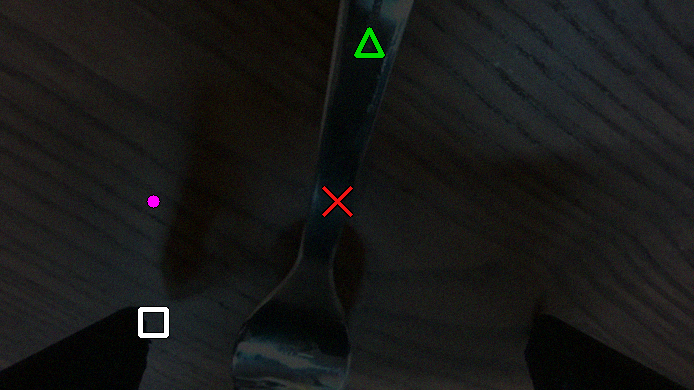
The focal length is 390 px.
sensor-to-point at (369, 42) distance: 68mm
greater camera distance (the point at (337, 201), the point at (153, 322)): the point at (153, 322)
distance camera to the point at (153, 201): 90mm
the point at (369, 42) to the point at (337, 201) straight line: 32mm
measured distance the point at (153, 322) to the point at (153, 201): 40mm
